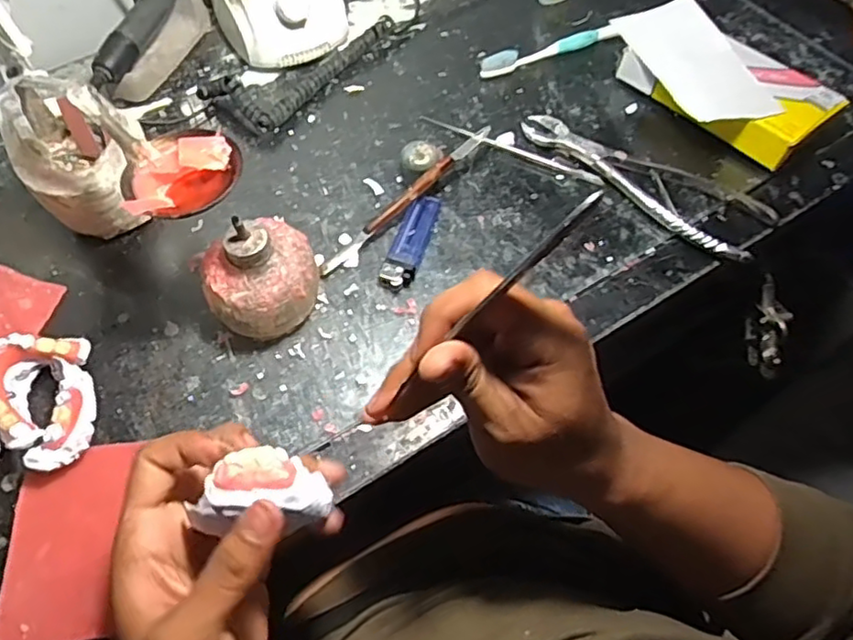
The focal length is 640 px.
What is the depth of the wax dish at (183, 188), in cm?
39.0
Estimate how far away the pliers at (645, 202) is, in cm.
50.1
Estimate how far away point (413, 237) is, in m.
0.466
